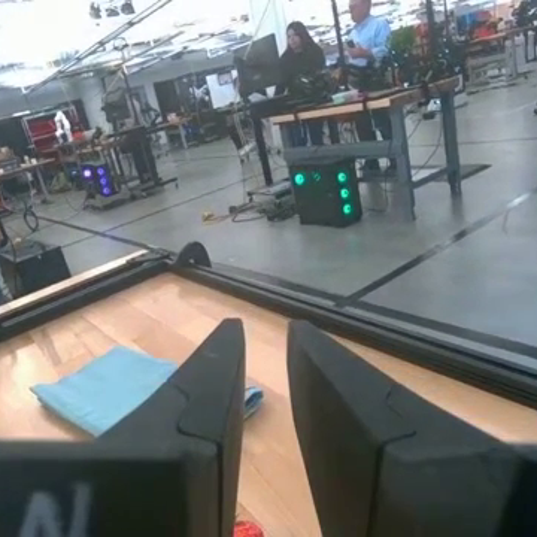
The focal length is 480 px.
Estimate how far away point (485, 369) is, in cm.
35.8
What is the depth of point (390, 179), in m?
3.509
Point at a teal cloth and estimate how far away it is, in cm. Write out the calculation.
Pixel: (97, 394)
Edge pixels: (58, 414), (167, 362)
Span in pixels = sqrt((167 - 58)^2 + (414 - 362)^2) = 121 px
Physical span: about 11.6 cm
Distance from the camera = focal length * physical span / span in pixels = 480 * 11.6 / 121 = 46.0 cm
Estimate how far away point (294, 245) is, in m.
3.461
